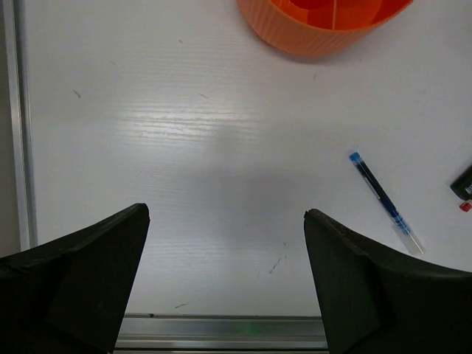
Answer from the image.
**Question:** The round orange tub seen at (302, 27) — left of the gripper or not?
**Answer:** Nope

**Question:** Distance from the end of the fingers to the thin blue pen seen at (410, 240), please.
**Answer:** 0.280 meters.

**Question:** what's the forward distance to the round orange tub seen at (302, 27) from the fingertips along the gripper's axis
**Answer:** Estimated 0.134 meters.

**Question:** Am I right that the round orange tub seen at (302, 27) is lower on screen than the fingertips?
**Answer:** Nope.

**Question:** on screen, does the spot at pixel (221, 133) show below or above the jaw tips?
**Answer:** The spot at pixel (221, 133) appears above the jaw tips in the picture.

